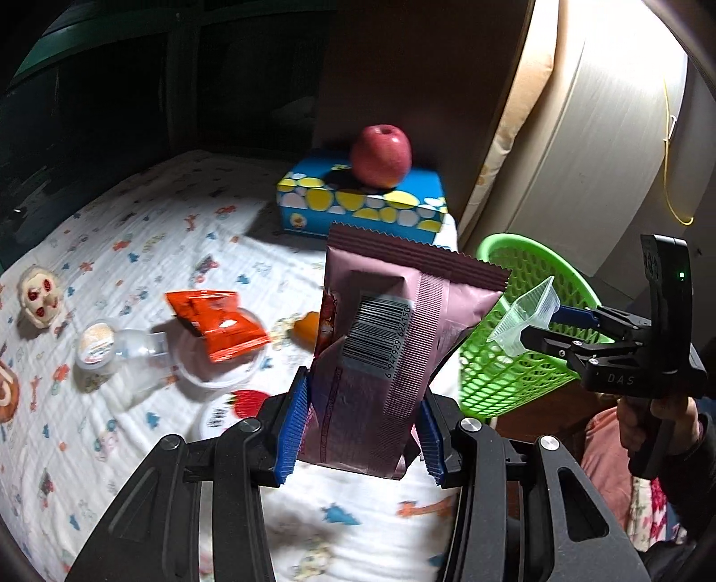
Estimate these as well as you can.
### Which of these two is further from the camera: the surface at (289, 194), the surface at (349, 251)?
The surface at (289, 194).

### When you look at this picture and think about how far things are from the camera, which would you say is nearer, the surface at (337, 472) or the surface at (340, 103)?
The surface at (337, 472).

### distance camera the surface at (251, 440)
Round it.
7 centimeters.

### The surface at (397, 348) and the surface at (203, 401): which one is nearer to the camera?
The surface at (397, 348).

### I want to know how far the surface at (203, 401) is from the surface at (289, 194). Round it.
27 centimeters.

